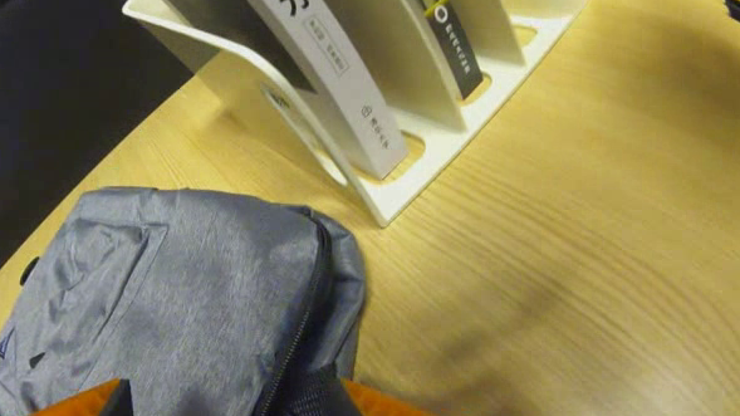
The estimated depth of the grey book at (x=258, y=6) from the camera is 18.4 centimeters.
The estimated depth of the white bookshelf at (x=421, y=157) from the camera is 28.3 centimeters.
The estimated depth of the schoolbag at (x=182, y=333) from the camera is 21.4 centimeters.
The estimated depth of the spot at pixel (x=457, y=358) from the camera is 18.5 centimeters.
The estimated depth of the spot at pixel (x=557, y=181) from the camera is 22.6 centimeters.
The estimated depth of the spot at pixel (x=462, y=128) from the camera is 27.9 centimeters.
